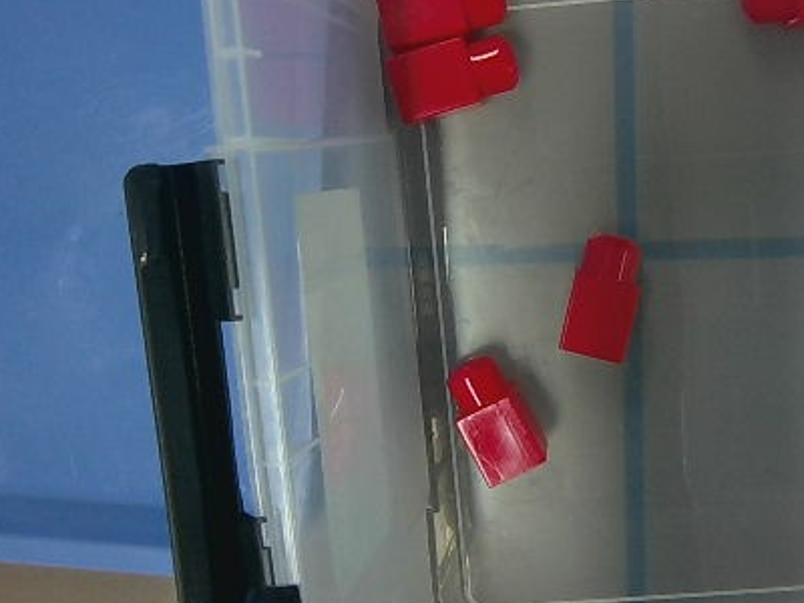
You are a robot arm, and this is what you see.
**Question:** Would the blocks sit on the right once the photo is rotated through 180 degrees?
**Answer:** no

**Question:** Does a rightward nudge carry the blocks away from the centre or toward the centre of the image?
**Answer:** away from the centre

